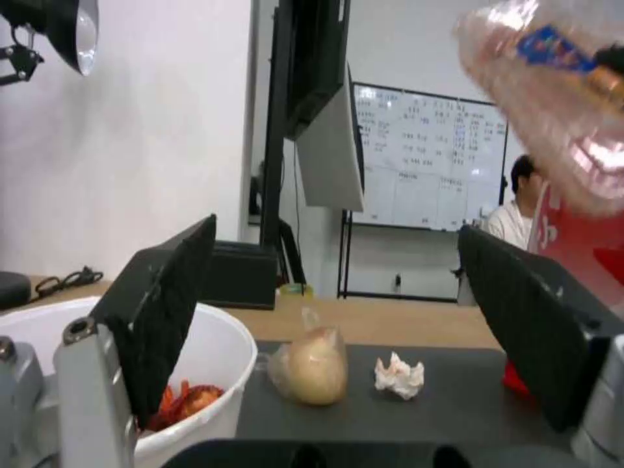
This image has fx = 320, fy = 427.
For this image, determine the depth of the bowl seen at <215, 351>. 0.34 m
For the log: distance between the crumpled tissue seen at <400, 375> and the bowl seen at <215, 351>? 0.25 m
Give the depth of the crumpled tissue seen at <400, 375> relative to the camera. 0.43 m
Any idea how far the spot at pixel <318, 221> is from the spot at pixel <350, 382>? 2.66 m
